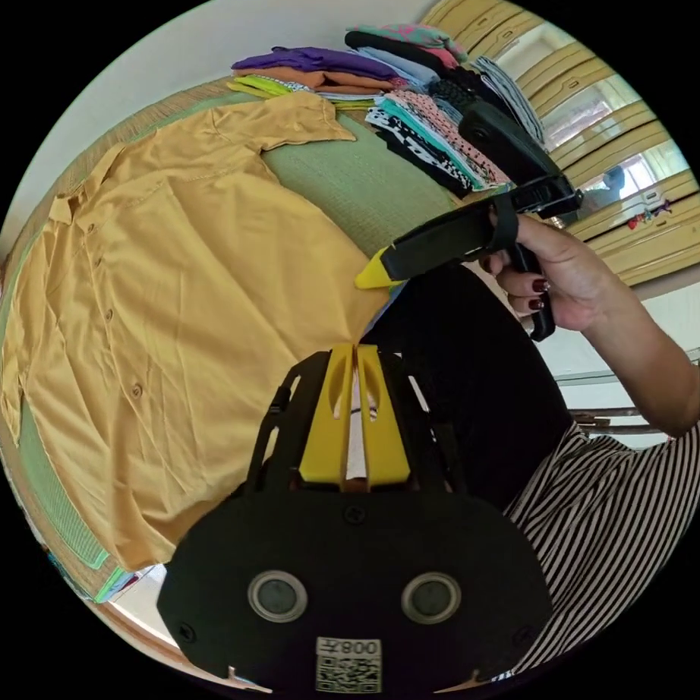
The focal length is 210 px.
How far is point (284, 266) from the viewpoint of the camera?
0.23 metres

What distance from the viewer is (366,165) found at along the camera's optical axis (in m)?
0.32

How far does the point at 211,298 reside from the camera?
207 mm

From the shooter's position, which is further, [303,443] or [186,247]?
[186,247]

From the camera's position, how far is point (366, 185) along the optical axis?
1.005 ft

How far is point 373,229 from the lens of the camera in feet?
0.95

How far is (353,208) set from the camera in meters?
0.29

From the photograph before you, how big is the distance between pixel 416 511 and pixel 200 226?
33.7 cm

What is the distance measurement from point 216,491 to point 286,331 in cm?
20.3

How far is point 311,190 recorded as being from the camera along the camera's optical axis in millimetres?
275

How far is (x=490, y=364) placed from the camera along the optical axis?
0.23m

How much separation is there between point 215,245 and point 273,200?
9.8 cm

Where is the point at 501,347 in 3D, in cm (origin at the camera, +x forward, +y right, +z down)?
(23.6, 19.7, -0.4)

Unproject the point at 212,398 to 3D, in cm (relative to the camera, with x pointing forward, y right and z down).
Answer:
(19.4, -14.5, 5.0)

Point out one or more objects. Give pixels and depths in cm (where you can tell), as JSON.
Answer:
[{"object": "stacked folded clothes", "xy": [413, 96]}, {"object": "green woven mat", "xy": [352, 176], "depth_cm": 30.3}, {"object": "yellow short sleeve shirt", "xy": [178, 301], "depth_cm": 19.6}]

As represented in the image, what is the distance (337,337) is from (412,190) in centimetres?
34.1

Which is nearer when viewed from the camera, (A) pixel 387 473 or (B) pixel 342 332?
(A) pixel 387 473

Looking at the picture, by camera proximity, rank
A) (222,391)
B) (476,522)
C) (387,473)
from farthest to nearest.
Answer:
1. (222,391)
2. (387,473)
3. (476,522)
